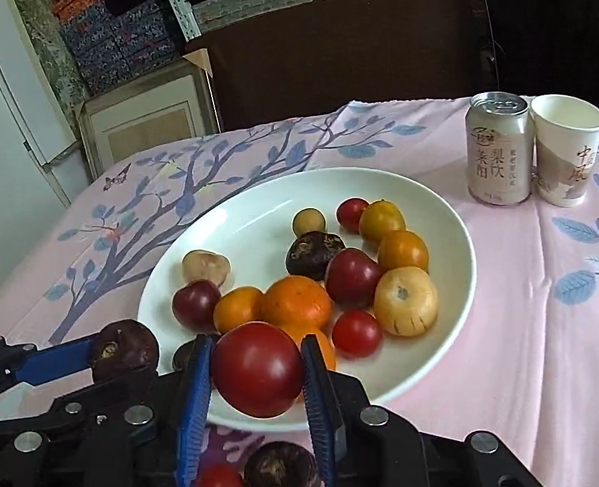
(1) Could you estimate how far the drink can at [498, 158] is from the camera? Answer in a sentence.
Solution: The depth is 27.6 cm.
(2) Give me the direct distance from the dark fruit at [283, 474] to the paper cup at [565, 158]. Tell me briefly.
Solution: Straight line: 30.8 cm.
(3) Depth-wise, how much farther is the paper cup at [565, 158] than the dark fruit at [283, 474]? Tell me briefly.
Solution: Looks like 7.8 cm.
(4) What's the camera depth reading for the red tomato at [256, 369]? Tell me briefly.
Solution: Maybe 10.7 cm.
(5) Can you tell me which is farther away, point [413, 273] or point [311, 143]? Answer in a sentence.
Solution: I'd go with point [311, 143].
(6) What's the length of the vector from point [148, 27] to the red tomato at [256, 369]? Tell me briefly.
Solution: Close to 141.7 cm.
(7) Judging by depth only, is point [158, 432] nearer to the viewer than point [386, 343]?
Solution: Yes
(8) Please compute the straight-line distance between the drink can at [498, 158] and point [158, 432]. Tell me briefly.
Solution: 30.9 cm or so.
